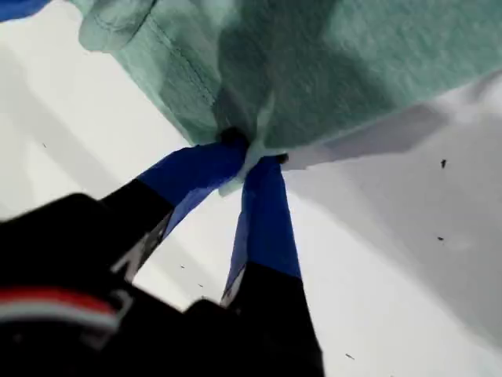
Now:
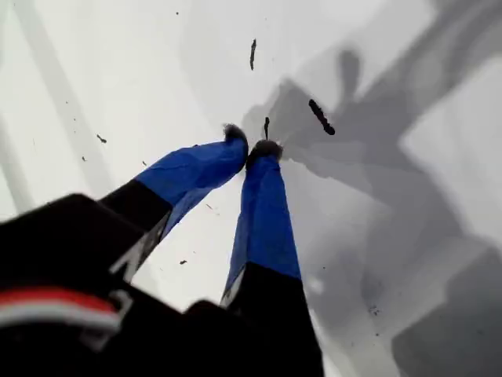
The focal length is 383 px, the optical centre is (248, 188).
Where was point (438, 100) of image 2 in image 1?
out of view
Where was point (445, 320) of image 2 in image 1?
out of view
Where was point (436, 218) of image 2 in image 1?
out of view
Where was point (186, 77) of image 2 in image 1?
[422, 280]
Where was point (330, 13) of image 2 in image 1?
out of view
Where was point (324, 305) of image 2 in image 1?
out of view
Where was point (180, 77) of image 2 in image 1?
[409, 278]
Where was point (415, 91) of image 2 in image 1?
out of view
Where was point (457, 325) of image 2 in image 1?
out of view
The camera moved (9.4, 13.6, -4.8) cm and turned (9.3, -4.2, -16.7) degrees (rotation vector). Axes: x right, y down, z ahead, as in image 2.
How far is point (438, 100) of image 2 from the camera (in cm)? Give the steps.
Match in image 1: out of view, so can't triangulate
Depth ≈ 12.4 cm
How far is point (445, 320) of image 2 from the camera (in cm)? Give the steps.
Match in image 1: out of view, so can't triangulate
Depth ≈ 14.8 cm
